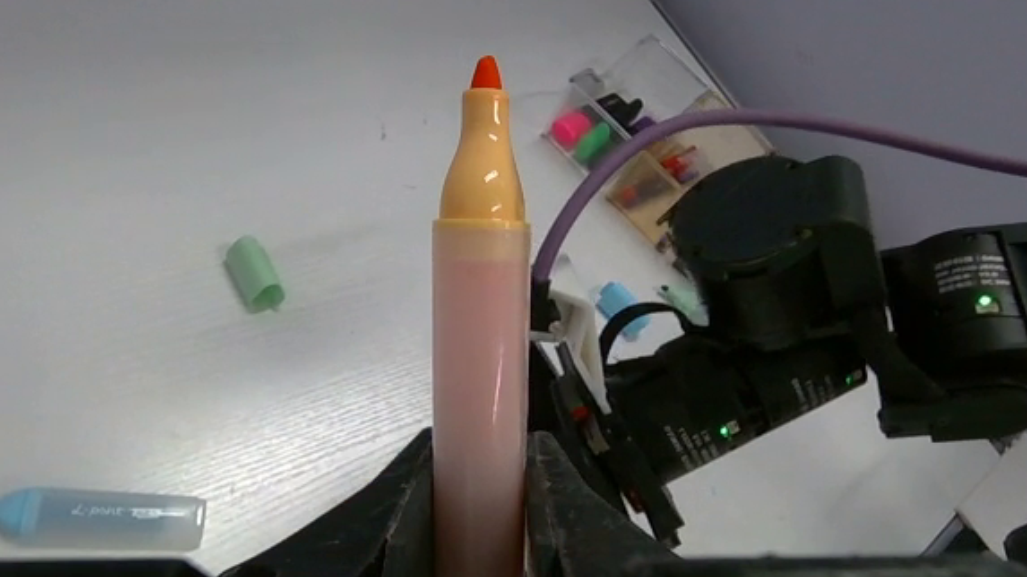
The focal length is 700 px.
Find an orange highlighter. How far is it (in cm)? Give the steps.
Position in the image: (479, 230)
Edges: (432, 378), (526, 378)
Size in pixels = 526 − 432 = 94 px
True size ≈ 1.4 cm
Depth = focal length × true size / size in pixels = 700 × 1.4 / 94 = 10.4 cm
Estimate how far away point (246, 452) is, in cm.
38.6
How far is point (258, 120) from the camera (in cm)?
49.9
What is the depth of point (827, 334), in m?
0.28
